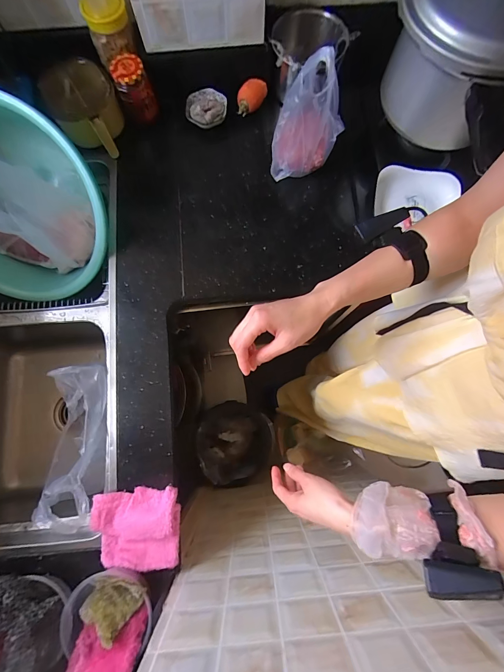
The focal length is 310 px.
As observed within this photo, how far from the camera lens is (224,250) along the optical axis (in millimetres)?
653

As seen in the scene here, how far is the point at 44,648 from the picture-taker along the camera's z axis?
0.47 meters

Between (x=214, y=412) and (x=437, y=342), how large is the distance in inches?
31.20

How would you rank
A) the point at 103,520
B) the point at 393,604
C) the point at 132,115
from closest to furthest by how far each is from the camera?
1. the point at 393,604
2. the point at 103,520
3. the point at 132,115

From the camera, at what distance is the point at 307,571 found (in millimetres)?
512

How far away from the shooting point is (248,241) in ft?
2.17

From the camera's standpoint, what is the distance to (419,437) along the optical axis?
54.5 cm

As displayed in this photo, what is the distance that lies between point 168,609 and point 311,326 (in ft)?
1.46

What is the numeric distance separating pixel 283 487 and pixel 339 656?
19.1 cm

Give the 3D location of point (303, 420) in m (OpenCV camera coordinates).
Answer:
(0.188, 0.309, 1.137)

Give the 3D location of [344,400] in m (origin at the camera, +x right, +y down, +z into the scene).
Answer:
(0.214, 0.149, 0.721)

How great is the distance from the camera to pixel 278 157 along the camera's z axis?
656mm

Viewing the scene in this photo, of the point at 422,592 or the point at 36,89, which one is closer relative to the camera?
the point at 422,592

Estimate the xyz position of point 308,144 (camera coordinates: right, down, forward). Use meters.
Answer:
(0.110, -0.376, 0.612)

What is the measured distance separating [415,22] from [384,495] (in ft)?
2.24

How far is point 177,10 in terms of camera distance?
0.55 meters

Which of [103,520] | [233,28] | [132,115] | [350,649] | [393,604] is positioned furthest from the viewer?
[132,115]

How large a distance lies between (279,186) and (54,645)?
0.91m

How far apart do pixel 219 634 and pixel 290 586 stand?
134 millimetres

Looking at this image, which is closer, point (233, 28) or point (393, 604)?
point (393, 604)

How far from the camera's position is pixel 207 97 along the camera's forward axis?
69.4 cm

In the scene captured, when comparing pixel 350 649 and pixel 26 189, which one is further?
pixel 26 189

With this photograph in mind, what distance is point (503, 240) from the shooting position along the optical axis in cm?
25.9
